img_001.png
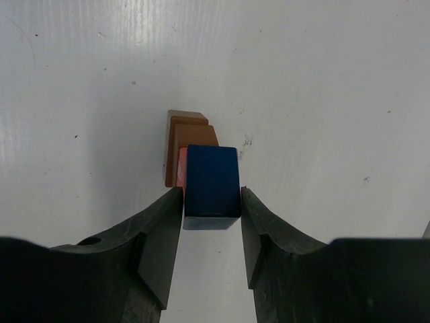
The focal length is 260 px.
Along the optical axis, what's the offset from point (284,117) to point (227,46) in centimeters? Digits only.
-3.7
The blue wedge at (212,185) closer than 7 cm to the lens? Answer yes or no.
No.
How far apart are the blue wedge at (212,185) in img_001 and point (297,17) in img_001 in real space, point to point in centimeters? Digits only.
17.6
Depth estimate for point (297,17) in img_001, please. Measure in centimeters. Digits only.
22.7
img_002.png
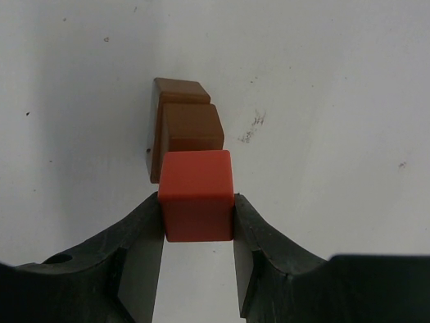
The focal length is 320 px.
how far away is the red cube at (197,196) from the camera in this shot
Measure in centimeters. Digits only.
12.6
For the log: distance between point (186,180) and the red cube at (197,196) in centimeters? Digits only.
0.9
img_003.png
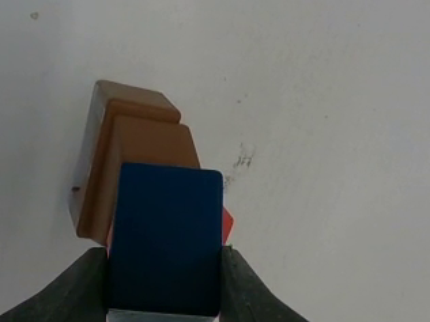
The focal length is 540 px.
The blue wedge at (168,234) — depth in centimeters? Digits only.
14.0
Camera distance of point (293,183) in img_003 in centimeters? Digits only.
27.6
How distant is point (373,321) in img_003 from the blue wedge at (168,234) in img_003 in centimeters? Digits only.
24.7
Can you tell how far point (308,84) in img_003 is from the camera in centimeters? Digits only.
25.7
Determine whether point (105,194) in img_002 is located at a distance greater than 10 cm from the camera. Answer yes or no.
Yes.
